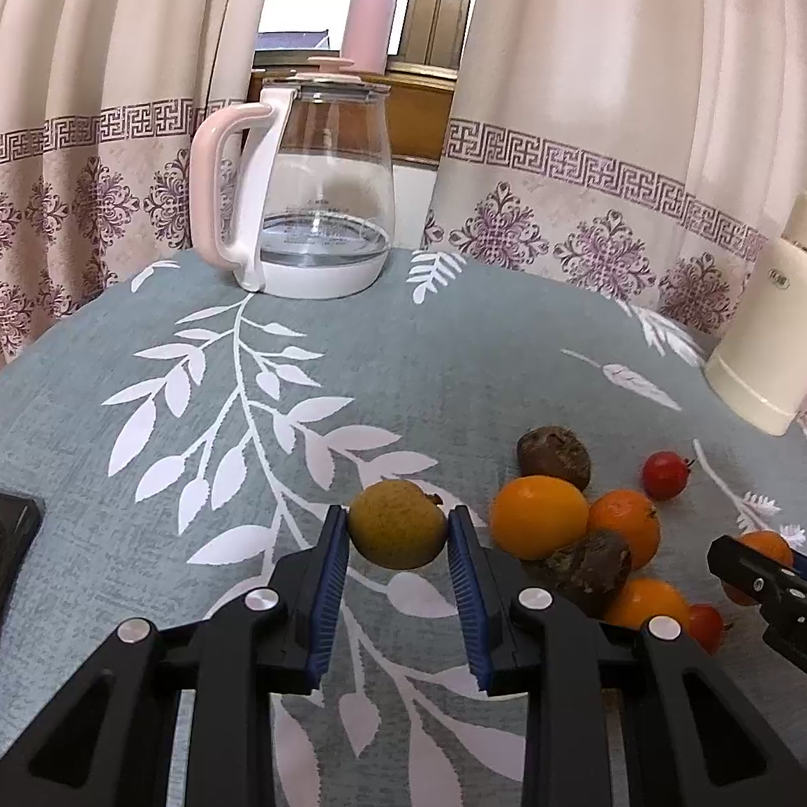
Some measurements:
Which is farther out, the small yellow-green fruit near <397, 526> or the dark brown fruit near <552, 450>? dark brown fruit
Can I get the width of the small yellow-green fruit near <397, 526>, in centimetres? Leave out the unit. 2.7
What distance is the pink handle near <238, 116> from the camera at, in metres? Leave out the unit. 0.232
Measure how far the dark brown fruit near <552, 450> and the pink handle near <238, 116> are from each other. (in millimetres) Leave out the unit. 294
